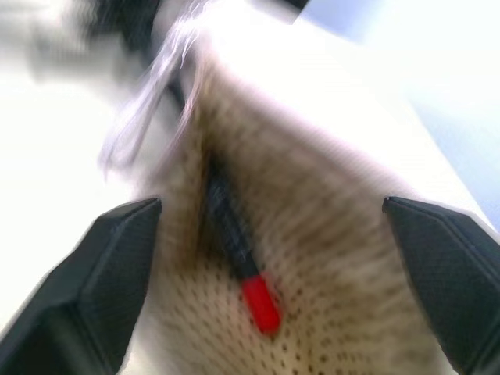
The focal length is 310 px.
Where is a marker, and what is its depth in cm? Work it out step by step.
Location: (237, 244)
Edges: (225, 253), (251, 243)
Apparent size = √((251 - 225)² + (253 - 243)²) = 28 px
Real size ≈ 1.5 cm
Distance = focal length · real size / apparent size = 310 · 1.5 / 28 = 16.6 cm
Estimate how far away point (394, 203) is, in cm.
9.4
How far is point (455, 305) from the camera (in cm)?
6.7
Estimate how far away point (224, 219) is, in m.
0.172
